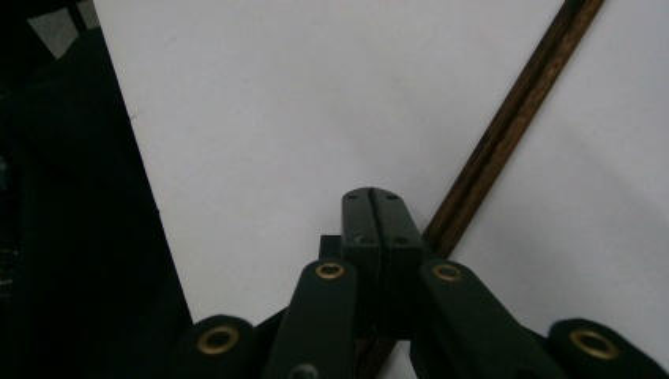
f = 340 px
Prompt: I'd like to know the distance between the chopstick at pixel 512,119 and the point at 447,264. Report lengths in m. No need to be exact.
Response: 0.08 m

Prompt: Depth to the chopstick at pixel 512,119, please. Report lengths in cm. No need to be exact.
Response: 12 cm

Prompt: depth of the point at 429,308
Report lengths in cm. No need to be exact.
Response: 6 cm

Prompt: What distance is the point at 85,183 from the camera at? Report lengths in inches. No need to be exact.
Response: 6 in

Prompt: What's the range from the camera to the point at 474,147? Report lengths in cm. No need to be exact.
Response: 12 cm

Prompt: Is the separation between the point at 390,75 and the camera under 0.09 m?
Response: no

